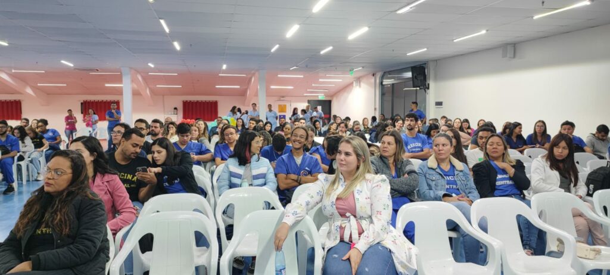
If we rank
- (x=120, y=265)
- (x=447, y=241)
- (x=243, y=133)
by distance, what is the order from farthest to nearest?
1. (x=243, y=133)
2. (x=447, y=241)
3. (x=120, y=265)

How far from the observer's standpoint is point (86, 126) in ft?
57.4

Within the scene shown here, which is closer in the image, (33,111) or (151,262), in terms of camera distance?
(151,262)

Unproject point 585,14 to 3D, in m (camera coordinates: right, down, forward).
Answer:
(4.55, -2.00, 6.19)

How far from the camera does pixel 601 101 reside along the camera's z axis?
23.3 ft

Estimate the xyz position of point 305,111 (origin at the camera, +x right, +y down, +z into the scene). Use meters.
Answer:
(0.03, -0.98, 14.55)

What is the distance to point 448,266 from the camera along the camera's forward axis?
8.11 feet

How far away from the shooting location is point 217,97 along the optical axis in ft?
70.4

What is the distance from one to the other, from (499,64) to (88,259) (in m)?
10.0

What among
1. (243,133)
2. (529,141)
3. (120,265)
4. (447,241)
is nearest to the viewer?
(120,265)

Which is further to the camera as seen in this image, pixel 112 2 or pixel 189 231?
pixel 112 2

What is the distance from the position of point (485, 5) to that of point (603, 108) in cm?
348

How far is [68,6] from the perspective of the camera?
5641mm

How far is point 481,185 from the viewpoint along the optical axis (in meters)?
3.49

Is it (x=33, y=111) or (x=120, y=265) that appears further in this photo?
(x=33, y=111)

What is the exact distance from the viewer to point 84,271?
1943 mm

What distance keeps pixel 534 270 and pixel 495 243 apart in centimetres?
34

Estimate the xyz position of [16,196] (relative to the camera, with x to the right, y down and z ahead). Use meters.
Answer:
(-4.80, 0.98, 6.36)

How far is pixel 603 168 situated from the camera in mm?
3631

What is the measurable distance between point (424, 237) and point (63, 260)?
2109 mm

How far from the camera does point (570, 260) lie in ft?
8.13

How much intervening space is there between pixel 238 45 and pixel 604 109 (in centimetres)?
757

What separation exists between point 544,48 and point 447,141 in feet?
21.7
